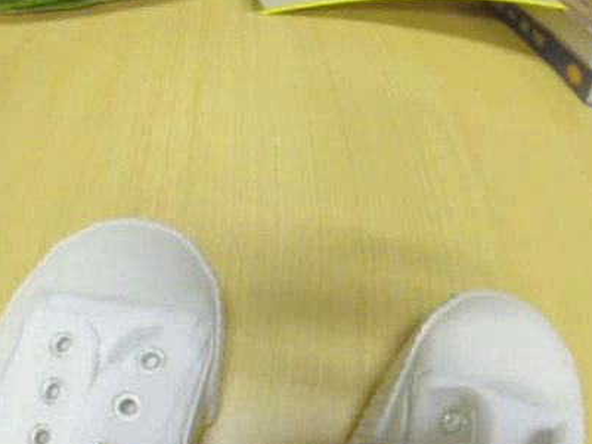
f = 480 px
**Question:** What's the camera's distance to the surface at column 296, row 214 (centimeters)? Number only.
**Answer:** 23.0

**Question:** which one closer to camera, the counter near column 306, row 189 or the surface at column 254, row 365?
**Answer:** surface at column 254, row 365

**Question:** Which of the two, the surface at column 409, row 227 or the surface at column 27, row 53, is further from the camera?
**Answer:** surface at column 27, row 53

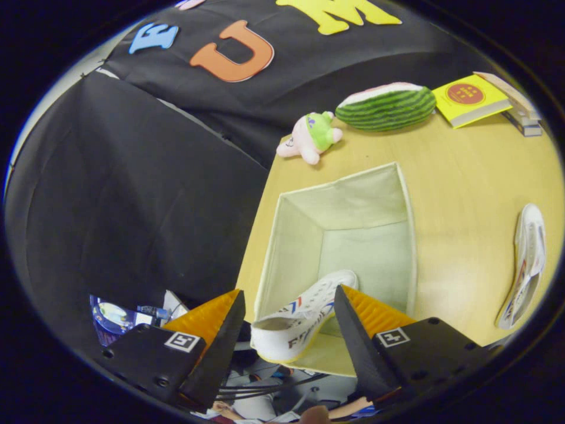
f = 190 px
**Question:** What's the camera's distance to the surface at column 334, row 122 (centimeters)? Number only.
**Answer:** 65.4

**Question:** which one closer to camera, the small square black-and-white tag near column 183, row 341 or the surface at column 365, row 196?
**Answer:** small square black-and-white tag near column 183, row 341

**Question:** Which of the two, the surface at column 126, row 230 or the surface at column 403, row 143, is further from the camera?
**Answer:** surface at column 126, row 230

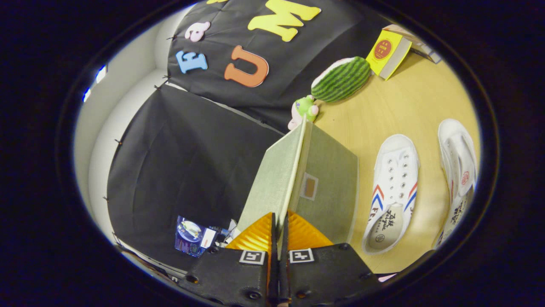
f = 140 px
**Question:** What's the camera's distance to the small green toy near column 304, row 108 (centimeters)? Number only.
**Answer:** 58.1

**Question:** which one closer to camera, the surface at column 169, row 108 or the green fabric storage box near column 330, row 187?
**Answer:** green fabric storage box near column 330, row 187

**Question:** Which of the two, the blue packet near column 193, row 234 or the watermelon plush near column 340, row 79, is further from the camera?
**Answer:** blue packet

